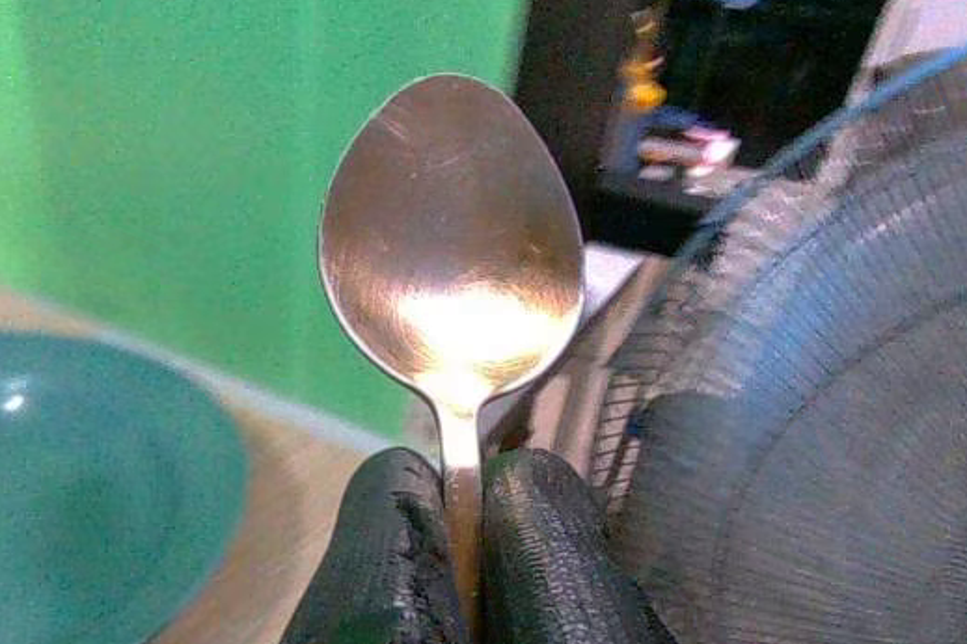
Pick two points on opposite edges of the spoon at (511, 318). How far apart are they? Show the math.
True size ≈ 3.6 cm
Edge pixels: (386, 373), (584, 287)
Size in the image = √((584 - 386)² + (373 - 287)²) = 216 px
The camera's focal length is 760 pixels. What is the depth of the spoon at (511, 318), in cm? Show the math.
Depth = focal length · true size / size in the image = 760 · 3.6 / 216 = 12.7 cm
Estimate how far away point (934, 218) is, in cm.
27.1
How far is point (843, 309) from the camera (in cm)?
29.2
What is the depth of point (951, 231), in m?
0.27
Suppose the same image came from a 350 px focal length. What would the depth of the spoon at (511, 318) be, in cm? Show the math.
Depth = focal length · true size / size in the image = 350 · 3.6 / 216 = 5.8 cm
